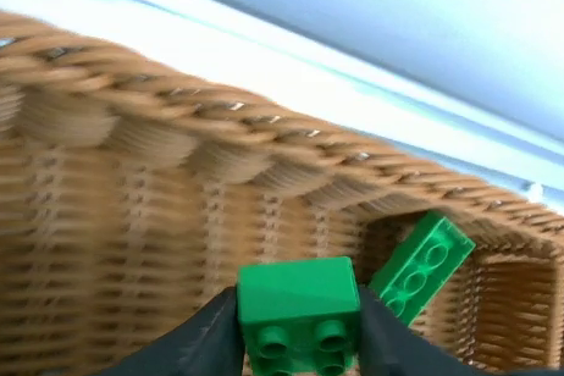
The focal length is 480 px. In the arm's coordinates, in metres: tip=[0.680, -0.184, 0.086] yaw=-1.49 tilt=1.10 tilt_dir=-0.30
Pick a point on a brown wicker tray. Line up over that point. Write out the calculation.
Brown wicker tray: pixel (105, 186)
Spot straight below the gripper: (227, 296)
Gap right in the picture: about -0.047 m
Gap up in the picture: about 0.038 m
Picture right, in the arm's axes = (cos(yaw), sin(yaw)) = (cos(-1.49), sin(-1.49)) = (0.081, -0.997)
Picture up, in the arm's axes = (-sin(yaw), cos(yaw)) = (0.997, 0.081)
Move = gap right * picture right + gap up * picture up = -0.047 * (0.081, -0.997) + 0.038 * (0.997, 0.081) = (0.034, 0.050) m
Target = tip + move = (0.680, -0.184) + (0.034, 0.050) = (0.714, -0.134) m
Length of the move = sqrt(0.034^2 + 0.050^2) = 0.060 m
Already lined up (within 0.02 m)? 0.060 >= 0.02, so no
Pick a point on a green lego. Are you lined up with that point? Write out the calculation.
Green lego: pixel (298, 305)
Spot straight below the gripper: (227, 296)
Gap right in the picture: about -0.016 m, after correcting for the viewing angle (in raw pixels, the point is right of the landing spot)
Gap up in the picture: about -0.002 m
Picture right, in the arm's axes = (cos(yaw), sin(yaw)) = (cos(-1.49), sin(-1.49)) = (0.081, -0.997)
Picture up, in the arm's axes = (-sin(yaw), cos(yaw)) = (0.997, 0.081)
Move = gap right * picture right + gap up * picture up = -0.016 * (0.081, -0.997) + (-0.002) * (0.997, 0.081) = (-0.003, 0.016) m
Target = tip + move = (0.680, -0.184) + (-0.003, 0.016) = (0.677, -0.168) m
Length of the move = sqrt((-0.003)^2 + 0.016^2) = 0.016 m
Lined up (within 0.02 m)? 0.016 < 0.02, so yes
